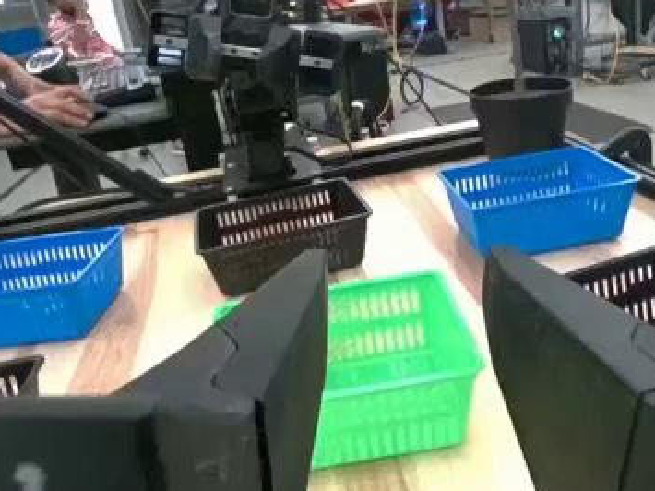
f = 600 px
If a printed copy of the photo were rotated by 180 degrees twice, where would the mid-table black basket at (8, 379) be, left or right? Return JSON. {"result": "left"}
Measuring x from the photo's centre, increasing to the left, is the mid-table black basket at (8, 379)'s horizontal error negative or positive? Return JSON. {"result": "positive"}
